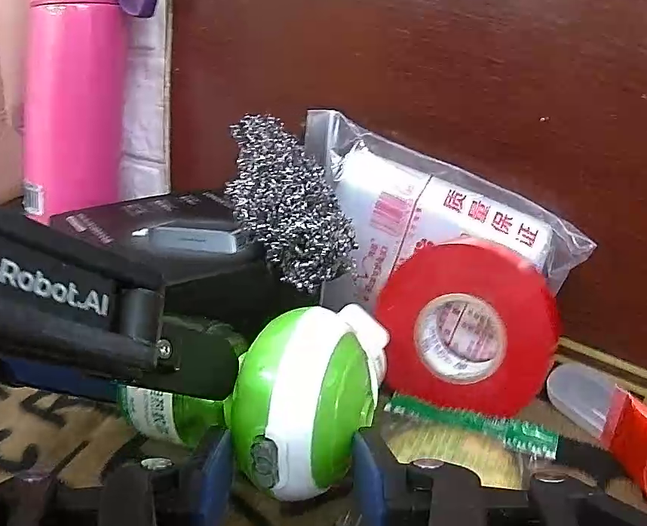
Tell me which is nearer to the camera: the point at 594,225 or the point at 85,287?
the point at 85,287

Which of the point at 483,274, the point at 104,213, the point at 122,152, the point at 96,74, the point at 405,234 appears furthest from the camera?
the point at 122,152

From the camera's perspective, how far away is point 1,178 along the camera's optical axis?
1.121 ft

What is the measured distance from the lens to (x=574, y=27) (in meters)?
0.190

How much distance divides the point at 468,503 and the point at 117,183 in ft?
1.009

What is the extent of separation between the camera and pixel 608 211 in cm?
20.7

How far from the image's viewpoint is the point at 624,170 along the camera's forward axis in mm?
198

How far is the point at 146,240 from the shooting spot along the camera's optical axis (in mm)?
237

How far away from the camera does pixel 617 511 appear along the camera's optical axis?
0.074m

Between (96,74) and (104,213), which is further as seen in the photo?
(96,74)

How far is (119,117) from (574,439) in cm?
29.9

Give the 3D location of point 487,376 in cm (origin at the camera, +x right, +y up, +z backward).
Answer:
(6.1, -4.1, -19.9)

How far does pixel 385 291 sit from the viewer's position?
0.221 metres

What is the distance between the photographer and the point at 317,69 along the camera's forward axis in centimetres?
25.6

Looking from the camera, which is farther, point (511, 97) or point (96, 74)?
point (96, 74)

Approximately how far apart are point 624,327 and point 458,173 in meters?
0.098

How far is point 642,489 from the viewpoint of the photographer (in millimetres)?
173

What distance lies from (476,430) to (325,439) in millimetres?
68

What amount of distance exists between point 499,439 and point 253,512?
0.085m

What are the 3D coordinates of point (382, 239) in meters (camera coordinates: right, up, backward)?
(0.025, 0.010, -0.234)

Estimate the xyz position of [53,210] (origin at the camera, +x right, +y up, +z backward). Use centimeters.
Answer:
(-16.1, 3.3, -30.9)

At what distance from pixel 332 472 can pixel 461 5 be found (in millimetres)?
184

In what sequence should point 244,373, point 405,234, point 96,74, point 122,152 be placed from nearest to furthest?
point 244,373 < point 405,234 < point 96,74 < point 122,152
